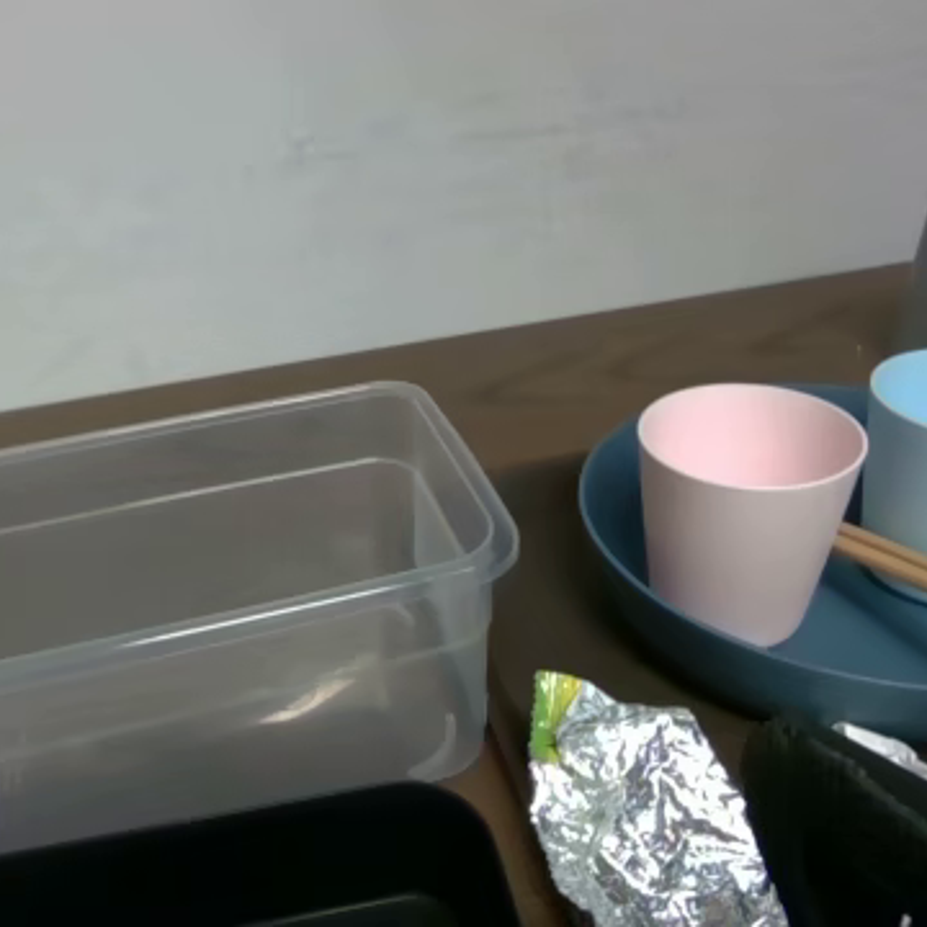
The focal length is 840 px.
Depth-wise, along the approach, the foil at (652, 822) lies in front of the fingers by 9.8 cm.
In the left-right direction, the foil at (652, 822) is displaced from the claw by 8.4 cm to the right.
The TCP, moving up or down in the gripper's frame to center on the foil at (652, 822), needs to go 12.5 cm down.
